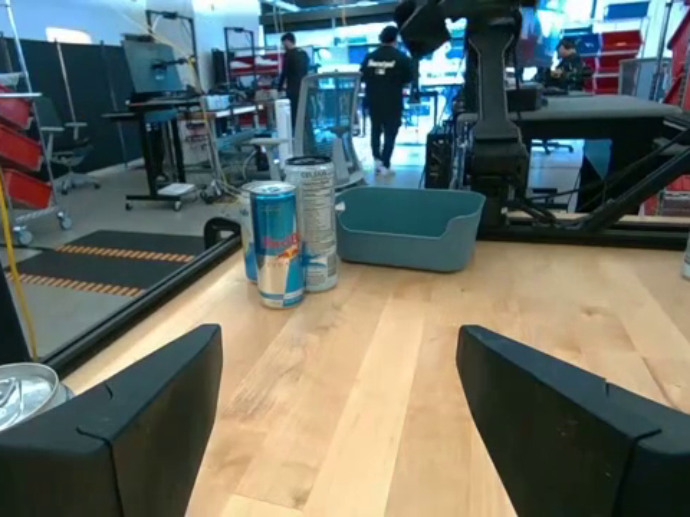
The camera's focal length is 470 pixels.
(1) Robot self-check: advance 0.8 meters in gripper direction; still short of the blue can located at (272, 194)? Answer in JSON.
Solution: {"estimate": false}
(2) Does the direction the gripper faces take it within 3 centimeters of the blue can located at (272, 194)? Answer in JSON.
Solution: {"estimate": false}
